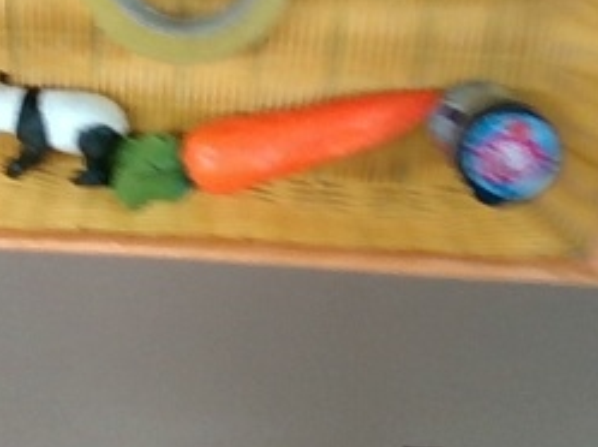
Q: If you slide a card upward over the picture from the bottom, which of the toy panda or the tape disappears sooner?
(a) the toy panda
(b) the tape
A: a
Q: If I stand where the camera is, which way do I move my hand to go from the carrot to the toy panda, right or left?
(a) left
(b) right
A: a
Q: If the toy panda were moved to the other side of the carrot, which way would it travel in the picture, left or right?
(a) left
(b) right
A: b
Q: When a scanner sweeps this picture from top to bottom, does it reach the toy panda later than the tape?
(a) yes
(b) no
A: a
